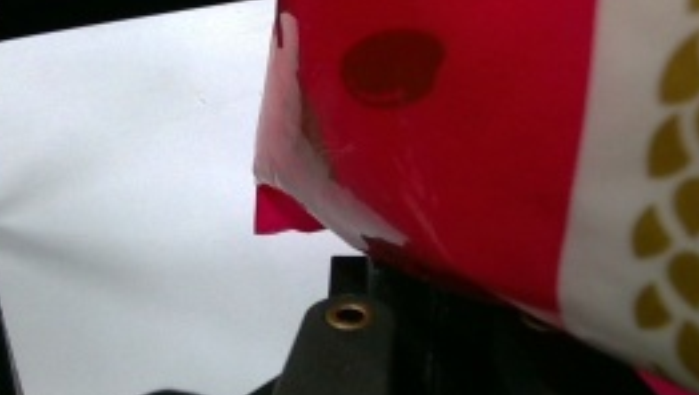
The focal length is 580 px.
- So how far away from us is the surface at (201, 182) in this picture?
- 269 mm
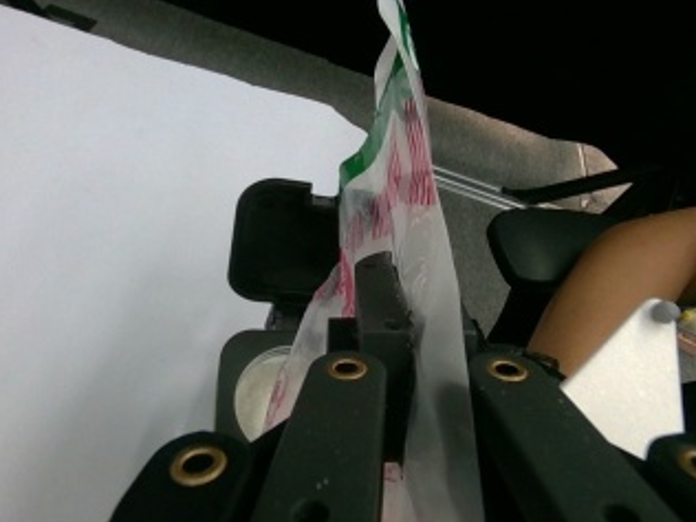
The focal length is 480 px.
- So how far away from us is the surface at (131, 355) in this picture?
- 307 mm
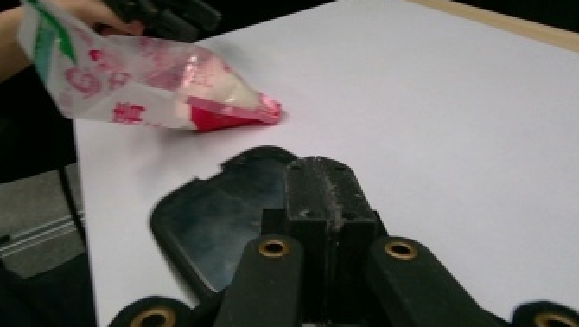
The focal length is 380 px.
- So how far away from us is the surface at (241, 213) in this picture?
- 166 mm
